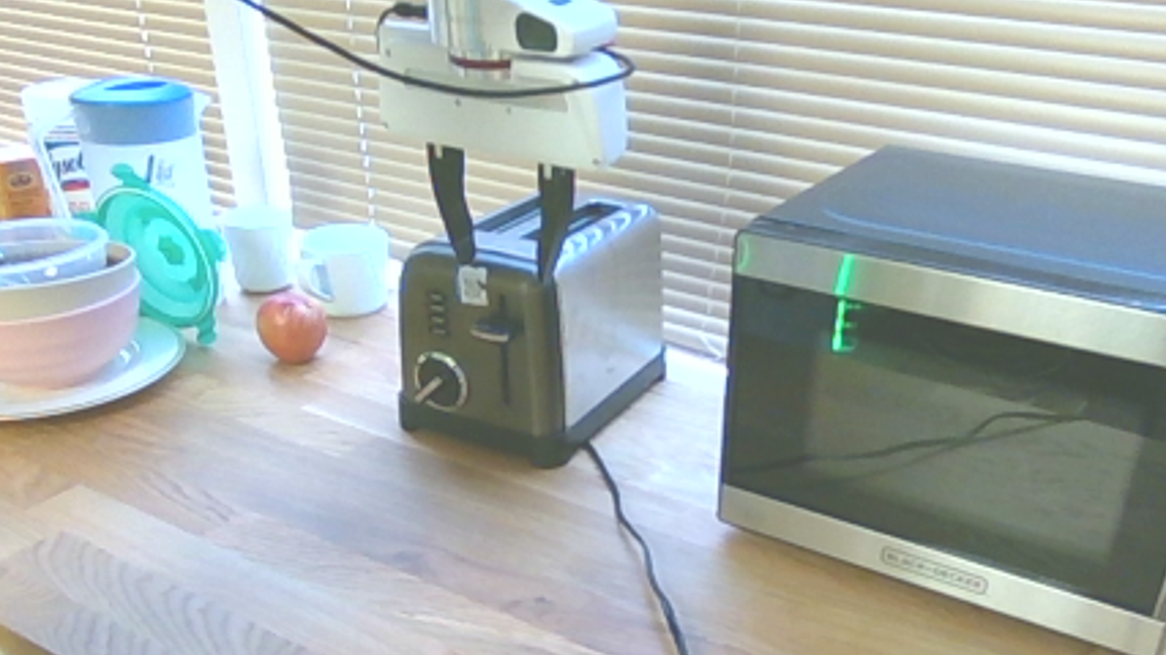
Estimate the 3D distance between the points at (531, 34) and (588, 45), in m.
0.04
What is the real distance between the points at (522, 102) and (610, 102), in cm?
6.6
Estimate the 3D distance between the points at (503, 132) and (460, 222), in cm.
9.7
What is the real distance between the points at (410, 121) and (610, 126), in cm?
17.0
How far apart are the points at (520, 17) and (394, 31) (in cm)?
13.9
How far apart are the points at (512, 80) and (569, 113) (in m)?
0.05
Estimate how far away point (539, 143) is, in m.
0.76
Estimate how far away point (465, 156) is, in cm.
82.9
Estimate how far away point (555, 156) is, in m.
0.76
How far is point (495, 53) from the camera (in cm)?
73.5
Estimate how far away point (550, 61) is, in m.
0.71
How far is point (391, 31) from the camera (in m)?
0.80
